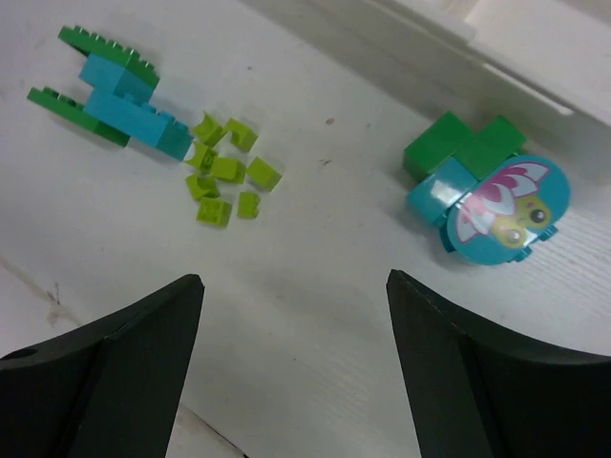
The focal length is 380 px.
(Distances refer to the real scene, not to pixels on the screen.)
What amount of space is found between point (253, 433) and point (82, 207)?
0.20 m

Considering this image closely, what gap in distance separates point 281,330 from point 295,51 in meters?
0.18

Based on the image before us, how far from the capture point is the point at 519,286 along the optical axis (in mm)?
207

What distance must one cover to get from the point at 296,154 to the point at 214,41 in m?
0.10

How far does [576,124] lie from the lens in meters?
0.17

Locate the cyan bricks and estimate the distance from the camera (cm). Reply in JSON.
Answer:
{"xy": [124, 100], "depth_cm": 23.8}

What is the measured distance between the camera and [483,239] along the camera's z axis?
18.6 cm

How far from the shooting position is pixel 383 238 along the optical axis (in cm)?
22.6

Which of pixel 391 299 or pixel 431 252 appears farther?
pixel 431 252

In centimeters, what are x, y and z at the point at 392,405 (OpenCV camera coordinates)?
(4.9, 10.0, 21.5)

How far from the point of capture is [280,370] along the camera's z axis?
23.1 cm

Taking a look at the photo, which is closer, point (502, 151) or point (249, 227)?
point (502, 151)

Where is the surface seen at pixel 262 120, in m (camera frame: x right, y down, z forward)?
(-0.030, -0.074, 0.250)

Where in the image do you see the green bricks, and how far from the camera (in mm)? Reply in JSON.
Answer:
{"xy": [96, 46], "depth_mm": 248}

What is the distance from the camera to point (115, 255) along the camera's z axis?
0.26m

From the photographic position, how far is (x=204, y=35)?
266 millimetres

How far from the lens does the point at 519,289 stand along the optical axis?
0.680 ft

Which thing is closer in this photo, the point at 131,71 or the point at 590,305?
the point at 590,305

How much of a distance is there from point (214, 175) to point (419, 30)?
141mm
